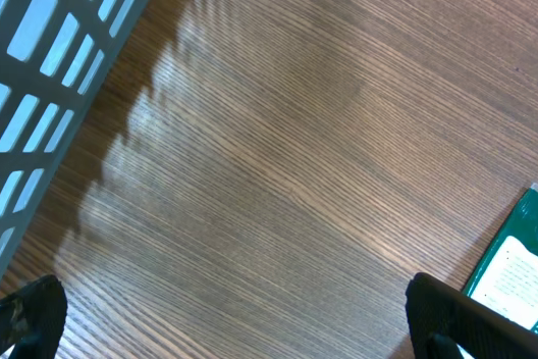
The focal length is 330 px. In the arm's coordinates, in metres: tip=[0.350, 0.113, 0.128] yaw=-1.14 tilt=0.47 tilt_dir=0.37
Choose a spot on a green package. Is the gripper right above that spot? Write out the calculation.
Green package: pixel (515, 284)
Spot straight below the gripper: (230, 226)
Error right in the picture ≈ 0.205 m
Error up in the picture ≈ -0.040 m
Picture right, in the arm's axes = (cos(yaw), sin(yaw)) = (cos(-1.14), sin(-1.14)) = (0.418, -0.909)
Picture up, in the arm's axes = (-sin(yaw), cos(yaw)) = (0.909, 0.418)
Move = error right × picture right + error up × picture up = 0.205 × (0.418, -0.909) + (-0.040) × (0.909, 0.418) = (0.049, -0.203) m
New position = tip + move = (0.350, 0.113) + (0.049, -0.203) = (0.399, -0.090) m
Distance to move = √(0.049² + (-0.203)²) = 0.209 m
Lined up (within 0.02 m)? 0.209 ≥ 0.02, so no
